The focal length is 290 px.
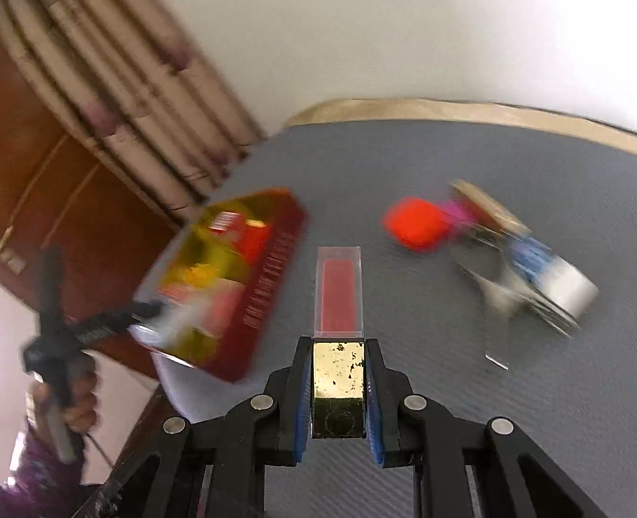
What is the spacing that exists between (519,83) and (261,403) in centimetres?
58.6

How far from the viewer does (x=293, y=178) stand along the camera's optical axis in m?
0.53

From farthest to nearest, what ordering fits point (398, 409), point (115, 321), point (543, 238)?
point (543, 238) → point (115, 321) → point (398, 409)

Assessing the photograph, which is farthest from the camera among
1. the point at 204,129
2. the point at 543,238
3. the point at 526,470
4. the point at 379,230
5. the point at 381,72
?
the point at 204,129

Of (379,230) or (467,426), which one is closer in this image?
(467,426)

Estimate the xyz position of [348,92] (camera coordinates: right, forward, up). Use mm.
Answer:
(65, 611, 399)

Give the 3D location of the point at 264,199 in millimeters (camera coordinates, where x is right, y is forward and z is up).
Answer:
(-79, 412, 87)

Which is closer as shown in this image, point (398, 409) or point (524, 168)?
point (398, 409)

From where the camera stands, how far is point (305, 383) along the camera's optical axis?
89 mm

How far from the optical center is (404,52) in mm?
446

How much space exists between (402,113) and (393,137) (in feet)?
0.28

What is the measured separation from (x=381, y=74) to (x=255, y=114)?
48.4 centimetres

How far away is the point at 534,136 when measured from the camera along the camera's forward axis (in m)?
0.33

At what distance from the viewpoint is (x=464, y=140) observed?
0.39m

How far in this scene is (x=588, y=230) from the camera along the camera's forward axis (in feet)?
0.76

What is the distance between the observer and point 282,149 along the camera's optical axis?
61.2 centimetres

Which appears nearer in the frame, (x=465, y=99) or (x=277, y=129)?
(x=465, y=99)

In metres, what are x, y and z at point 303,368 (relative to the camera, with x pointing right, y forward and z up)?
(-0.005, 0.092, -0.036)

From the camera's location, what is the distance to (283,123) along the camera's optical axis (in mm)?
838

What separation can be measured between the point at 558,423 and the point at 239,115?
40.71 inches

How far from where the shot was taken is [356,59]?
51.7cm

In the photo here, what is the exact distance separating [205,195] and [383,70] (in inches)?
25.34

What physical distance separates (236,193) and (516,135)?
55.0 cm
